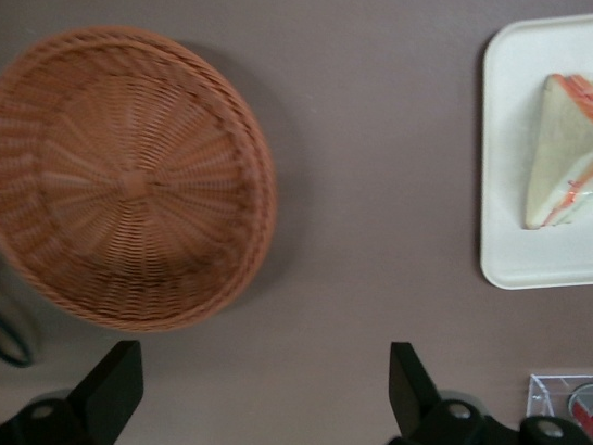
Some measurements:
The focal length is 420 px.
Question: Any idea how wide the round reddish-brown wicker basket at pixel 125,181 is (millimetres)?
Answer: 293

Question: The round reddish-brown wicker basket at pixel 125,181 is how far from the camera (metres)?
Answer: 0.438

